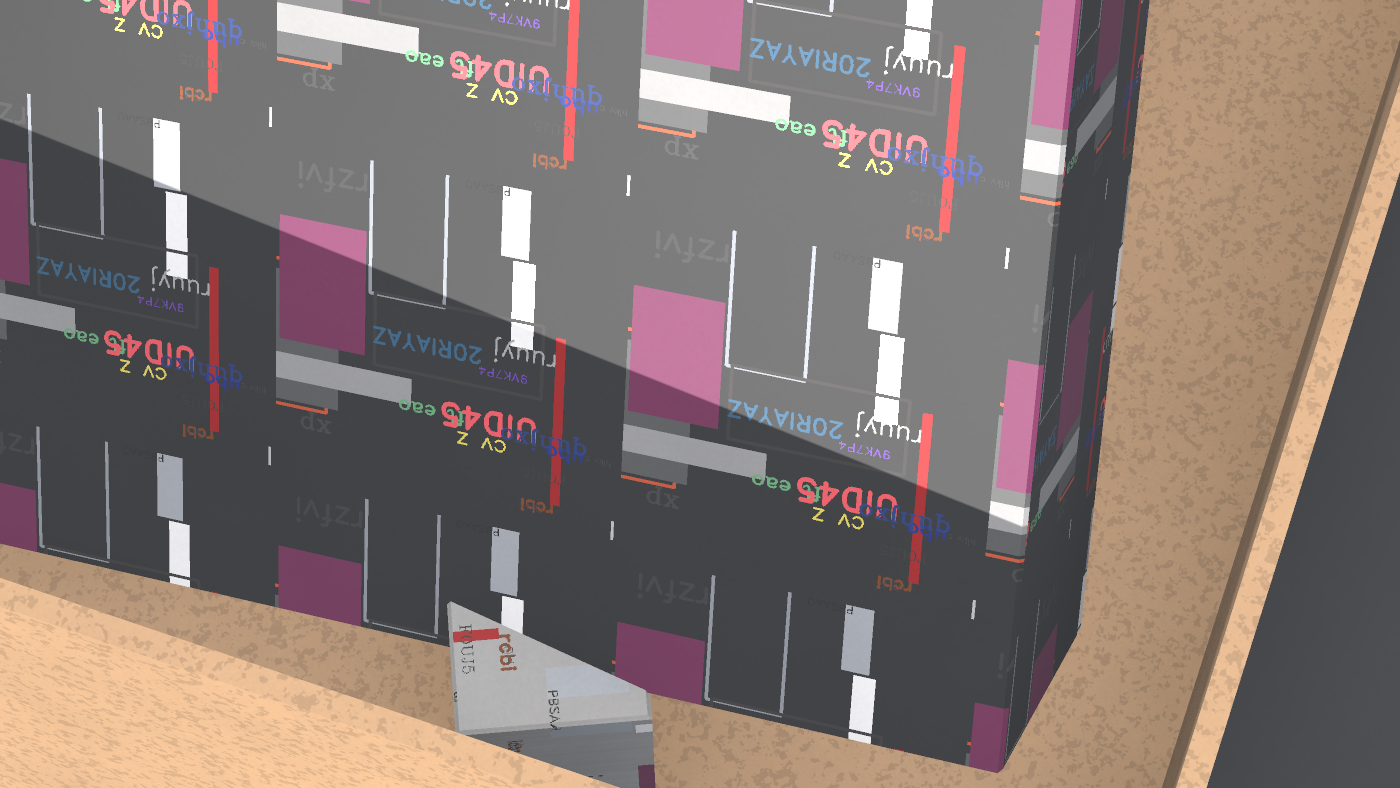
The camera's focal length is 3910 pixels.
farther from viewpoint pixel (250,27) vs pixel (1270,87): pixel (1270,87)
3D distance between pixel (503,689) and pixel (606,160) (inches): 4.4
sensor-to-pixel (986,258) distance (inches): 27.5
camera depth of pixel (606,160) (inches): 28.2
pixel (815,684) depth from viewpoint (inches): 29.4
line length pixel (250,27) to pixel (274,603) (inches): 4.8
pixel (503,689) depth estimate (inches): 30.0
